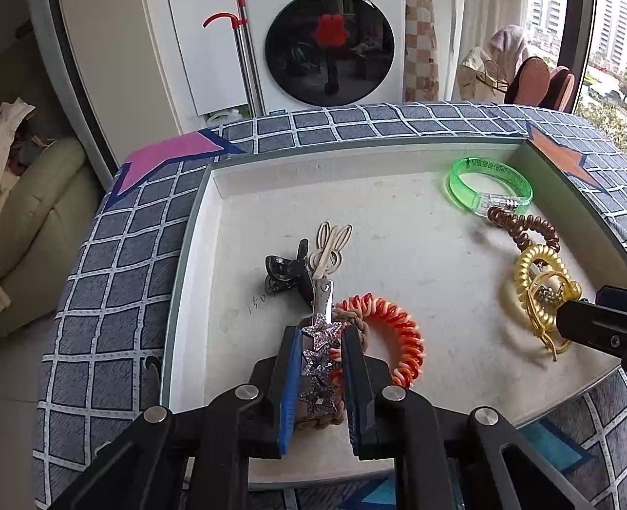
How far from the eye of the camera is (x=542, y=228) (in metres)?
0.169

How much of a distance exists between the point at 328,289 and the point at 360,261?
0.052 meters

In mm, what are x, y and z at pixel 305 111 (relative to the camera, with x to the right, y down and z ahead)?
(-11, -176, 339)

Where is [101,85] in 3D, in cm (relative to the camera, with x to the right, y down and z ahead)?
(-62.6, -49.8, 61.3)

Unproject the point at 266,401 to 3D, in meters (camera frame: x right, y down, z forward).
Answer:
(-0.013, 0.039, 0.074)

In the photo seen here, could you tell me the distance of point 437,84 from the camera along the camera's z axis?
113.4cm

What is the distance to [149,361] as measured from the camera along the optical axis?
0.155 m

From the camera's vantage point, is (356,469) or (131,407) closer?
(356,469)

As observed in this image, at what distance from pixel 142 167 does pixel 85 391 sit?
26.3cm

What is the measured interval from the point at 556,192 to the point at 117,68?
0.991 m

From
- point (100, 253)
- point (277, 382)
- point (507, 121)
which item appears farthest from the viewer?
point (507, 121)

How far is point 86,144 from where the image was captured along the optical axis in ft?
2.425

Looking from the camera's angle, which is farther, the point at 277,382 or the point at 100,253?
the point at 100,253

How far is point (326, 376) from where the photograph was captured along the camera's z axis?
114mm

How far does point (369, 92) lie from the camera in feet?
3.573

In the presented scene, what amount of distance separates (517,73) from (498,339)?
864 millimetres

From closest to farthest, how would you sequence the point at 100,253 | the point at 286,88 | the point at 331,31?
the point at 100,253, the point at 331,31, the point at 286,88

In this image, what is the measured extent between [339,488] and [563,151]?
42.8 cm

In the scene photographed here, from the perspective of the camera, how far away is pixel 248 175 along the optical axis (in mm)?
227

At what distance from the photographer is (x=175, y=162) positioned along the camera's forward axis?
304 mm

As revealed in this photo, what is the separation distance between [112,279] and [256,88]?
0.966 m

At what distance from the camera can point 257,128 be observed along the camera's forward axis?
322 millimetres
